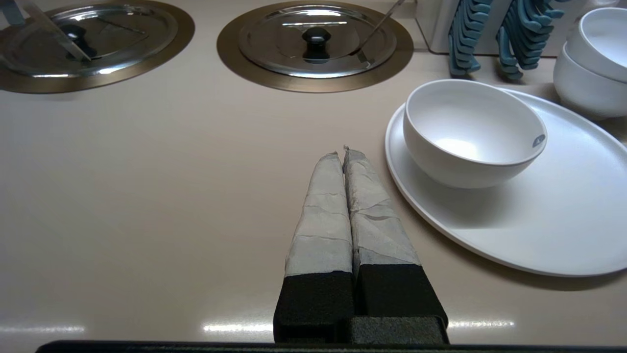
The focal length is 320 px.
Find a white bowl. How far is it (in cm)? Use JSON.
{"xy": [473, 131], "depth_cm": 32.3}
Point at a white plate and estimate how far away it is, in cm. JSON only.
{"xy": [542, 222], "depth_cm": 28.5}
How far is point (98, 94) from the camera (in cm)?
41.2
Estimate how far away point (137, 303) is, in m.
0.24
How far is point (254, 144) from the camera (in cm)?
35.3
